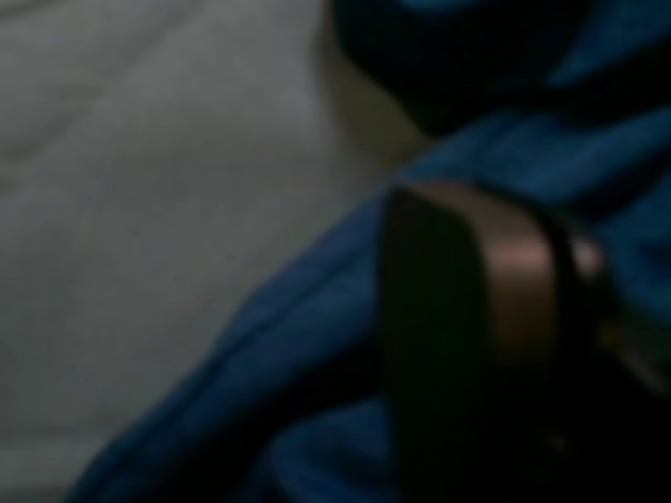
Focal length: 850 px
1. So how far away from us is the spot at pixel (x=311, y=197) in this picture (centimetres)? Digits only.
20.3
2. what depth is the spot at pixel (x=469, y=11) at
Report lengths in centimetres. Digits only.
20.5
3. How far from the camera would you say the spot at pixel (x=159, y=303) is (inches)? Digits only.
7.6
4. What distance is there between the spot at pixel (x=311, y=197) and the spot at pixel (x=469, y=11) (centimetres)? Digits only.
5.5
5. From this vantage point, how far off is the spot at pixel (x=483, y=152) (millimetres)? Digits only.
205
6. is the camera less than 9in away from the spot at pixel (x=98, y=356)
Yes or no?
Yes
